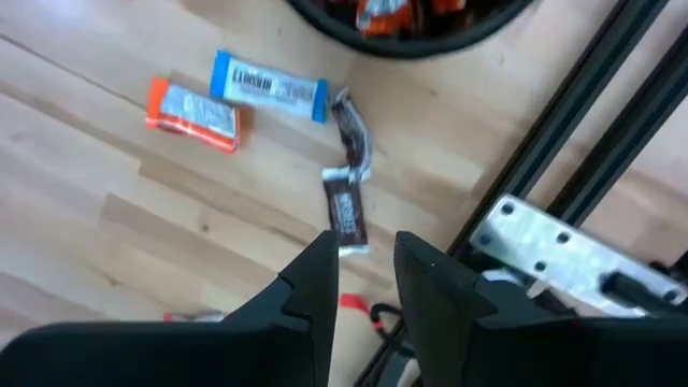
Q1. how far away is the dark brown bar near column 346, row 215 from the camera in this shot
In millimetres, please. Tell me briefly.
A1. Its depth is about 300 millimeters.

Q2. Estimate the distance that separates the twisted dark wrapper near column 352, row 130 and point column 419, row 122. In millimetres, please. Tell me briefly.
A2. About 58 millimeters, straight-line.

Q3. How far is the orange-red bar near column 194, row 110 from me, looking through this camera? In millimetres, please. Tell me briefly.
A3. The orange-red bar near column 194, row 110 sits about 276 millimeters away.

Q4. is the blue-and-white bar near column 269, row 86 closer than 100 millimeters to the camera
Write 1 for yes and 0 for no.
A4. 0

